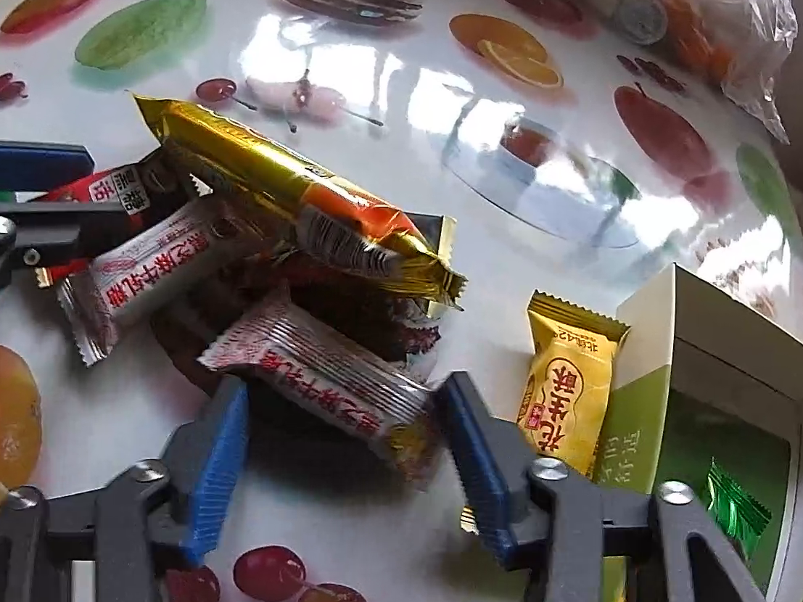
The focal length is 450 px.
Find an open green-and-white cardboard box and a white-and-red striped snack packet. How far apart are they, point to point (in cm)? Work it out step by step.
Open green-and-white cardboard box: at (649, 326), depth ≈ 11.8 cm
White-and-red striped snack packet: at (330, 377), depth ≈ 11.4 cm
Offset in the image plane ≈ 10.2 cm
Depth offset = 11.8 - 11.4 = 0.4 cm
Distance = sqrt(offset in the image plane^2 + depth offset^2) = sqrt(10.2^2 + 0.4^2) = 10.2 cm
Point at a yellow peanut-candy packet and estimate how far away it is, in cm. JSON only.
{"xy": [562, 392], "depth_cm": 11.4}
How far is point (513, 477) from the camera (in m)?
0.07
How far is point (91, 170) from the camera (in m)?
0.15
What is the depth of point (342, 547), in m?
0.11
